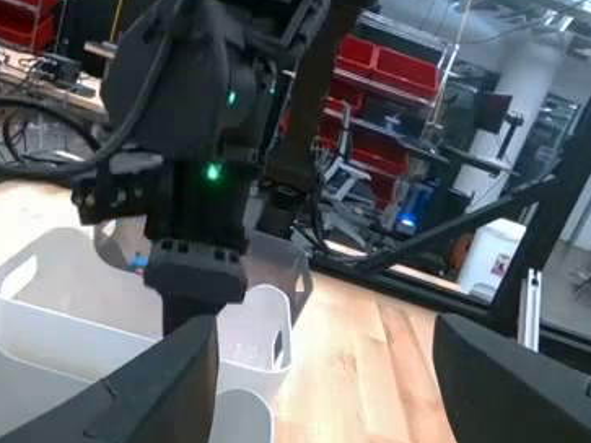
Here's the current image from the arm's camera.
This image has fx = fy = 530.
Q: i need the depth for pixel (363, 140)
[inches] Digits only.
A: 182.6
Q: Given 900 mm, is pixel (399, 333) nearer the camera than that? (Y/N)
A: Y.
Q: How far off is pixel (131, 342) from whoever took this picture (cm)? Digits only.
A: 29.7
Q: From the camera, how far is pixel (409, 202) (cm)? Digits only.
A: 457.2
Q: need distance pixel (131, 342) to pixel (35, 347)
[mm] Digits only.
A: 54
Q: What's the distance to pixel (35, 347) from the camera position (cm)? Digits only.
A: 29.1
